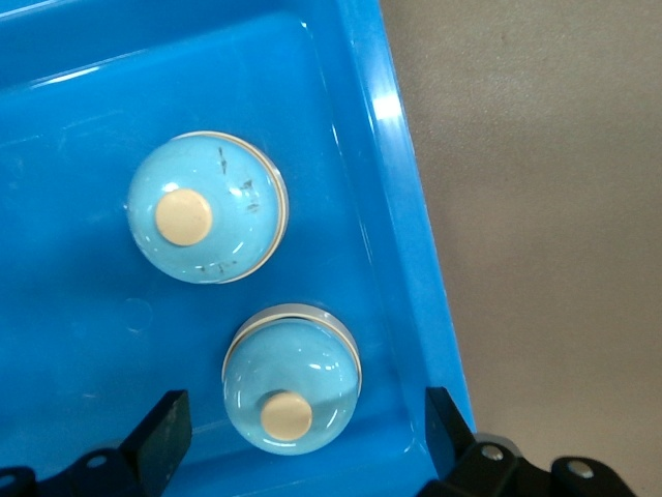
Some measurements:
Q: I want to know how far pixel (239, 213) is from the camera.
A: 14.7 cm
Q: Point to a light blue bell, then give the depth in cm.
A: (292, 378), 15.9 cm
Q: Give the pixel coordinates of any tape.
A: no tape in this image
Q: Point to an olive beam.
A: not in the image
